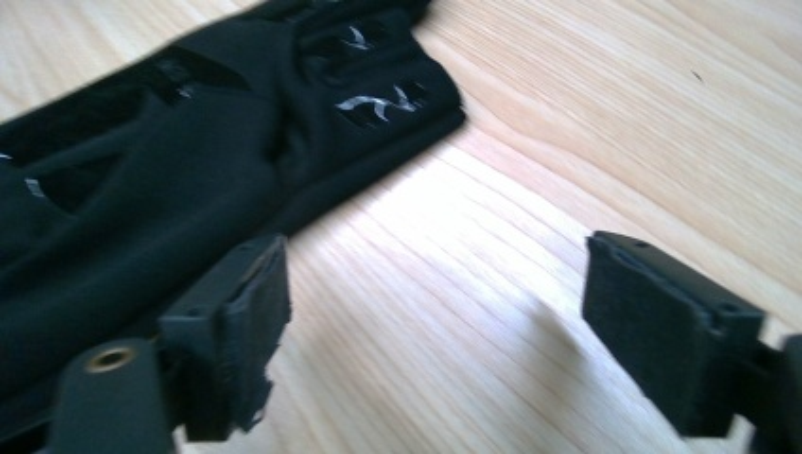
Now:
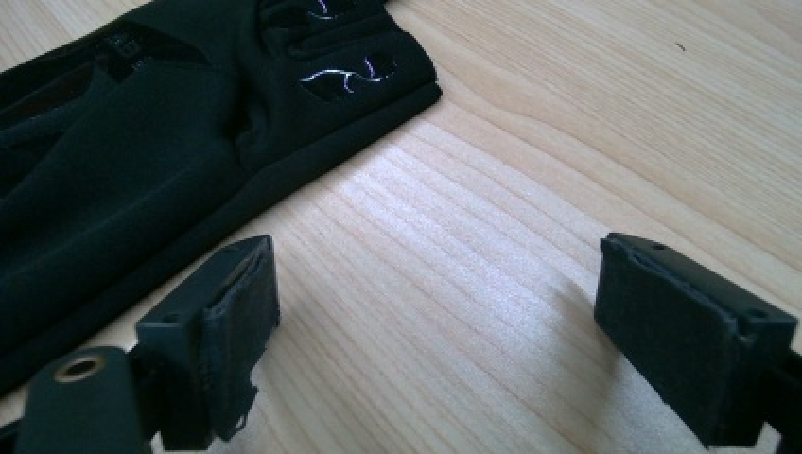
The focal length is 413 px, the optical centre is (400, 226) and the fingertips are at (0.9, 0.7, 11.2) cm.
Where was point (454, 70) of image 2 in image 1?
[480, 97]
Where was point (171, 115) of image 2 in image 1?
[218, 138]
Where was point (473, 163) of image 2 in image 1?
[497, 188]
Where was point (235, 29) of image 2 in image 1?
[276, 57]
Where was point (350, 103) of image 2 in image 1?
[381, 127]
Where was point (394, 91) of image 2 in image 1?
[422, 116]
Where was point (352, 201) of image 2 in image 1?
[384, 222]
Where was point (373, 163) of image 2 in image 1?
[403, 186]
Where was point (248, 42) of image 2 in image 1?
[288, 70]
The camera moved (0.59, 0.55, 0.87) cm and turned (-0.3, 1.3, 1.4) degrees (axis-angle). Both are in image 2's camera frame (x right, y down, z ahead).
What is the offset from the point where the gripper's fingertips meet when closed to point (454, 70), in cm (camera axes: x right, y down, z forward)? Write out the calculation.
Match in image 1: (480, 97)
Lens distortion: small
Without the rotation = (480, 97) rotated by (0.3, -1.3, -1.4) degrees = (467, 93)
Shift in y = 93 − 70 = 23 px
Pixels from centre = 93 − 226 = -133 px
Depth = (focal length × move down − pixels from centre × move ahead) ÷ shift = (413 × 0.55 − (-133) × 0.87) ÷ 23 = (227.15 − (-115.71)) ÷ 23 = 342.86 ÷ 23 = 14.9 cm
Right of the camera = (x − centre x) × depth ÷ focal length = (454 − 400) × 14.9 ÷ 413 = 1.9 cm
Down from the camera = (y − centre y) × depth ÷ focal length = (70 − 226) × 14.9 ÷ 413 = -5.6 cm
From the fingertips = (right, down, depth) − fingertips = (1.9, -5.6, 14.9) − (0.9, 0.7, 11.2) = (1.0, -6.3, 3.7) cm
Would closing now pinch that exact spot? no
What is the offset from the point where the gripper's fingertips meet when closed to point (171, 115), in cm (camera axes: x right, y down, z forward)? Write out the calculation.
Match in image 1: (218, 138)
Lens distortion: small
Without the rotation = (218, 138) rotated by (0.3, -1.3, -1.4) degrees = (204, 139)
Shift in x = 204 − 171 = 33 px
Pixels from centre = 204 − 400 = -196 px
Depth = (focal length × move right − pixels from centre × move ahead) ÷ shift = (413 × 0.59 − (-196) × 0.87) ÷ 33 = (243.67 − (-170.52)) ÷ 33 = 414.19 ÷ 33 = 12.6 cm
Right of the camera = (x − centre x) × depth ÷ focal length = (171 − 400) × 12.6 ÷ 413 = -7.0 cm
Down from the camera = (y − centre y) × depth ÷ focal length = (115 − 226) × 12.6 ÷ 413 = -3.4 cm
From the fingertips = (right, down, depth) − fingertips = (-7.0, -3.4, 12.6) − (0.9, 0.7, 11.2) = (-7.9, -4.1, 1.4) cm
Would closing now pinch that exact spot? no
